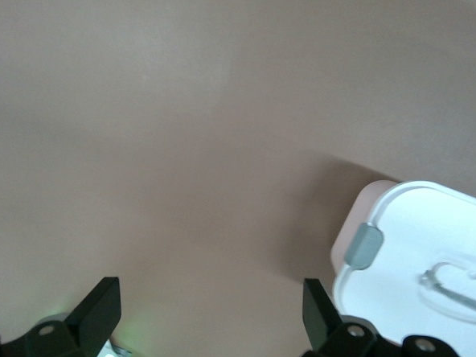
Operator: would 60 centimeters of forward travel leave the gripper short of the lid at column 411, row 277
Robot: No.
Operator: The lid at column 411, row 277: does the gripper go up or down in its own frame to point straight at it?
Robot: Down.
